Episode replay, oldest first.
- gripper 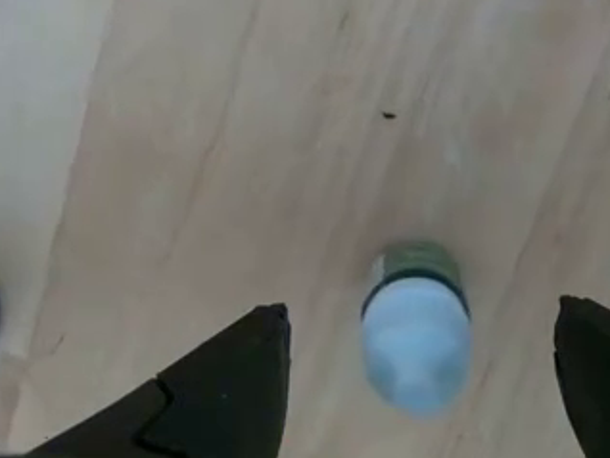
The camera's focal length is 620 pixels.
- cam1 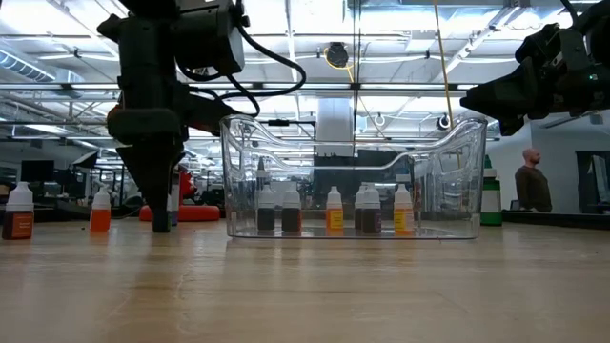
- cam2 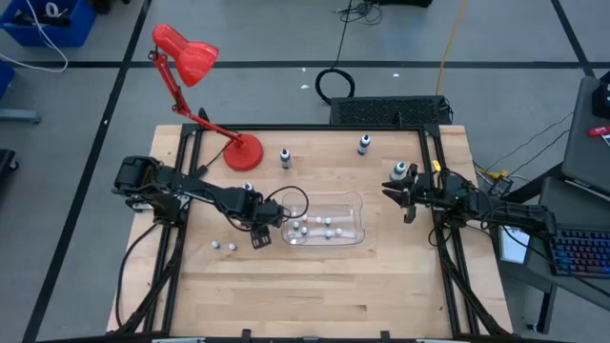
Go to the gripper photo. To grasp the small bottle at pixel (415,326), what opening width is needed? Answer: Probably around 17 mm.
